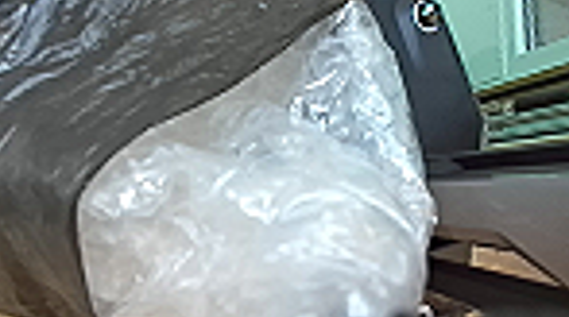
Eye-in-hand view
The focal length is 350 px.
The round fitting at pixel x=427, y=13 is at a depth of 0.604 metres.
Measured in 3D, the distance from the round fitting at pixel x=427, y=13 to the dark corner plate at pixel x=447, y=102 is 0.159 metres.
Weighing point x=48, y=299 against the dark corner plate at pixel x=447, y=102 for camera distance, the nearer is point x=48, y=299.
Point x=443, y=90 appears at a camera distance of 0.589 metres.
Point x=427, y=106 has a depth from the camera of 0.569 metres.
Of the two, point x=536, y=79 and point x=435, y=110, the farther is point x=536, y=79.
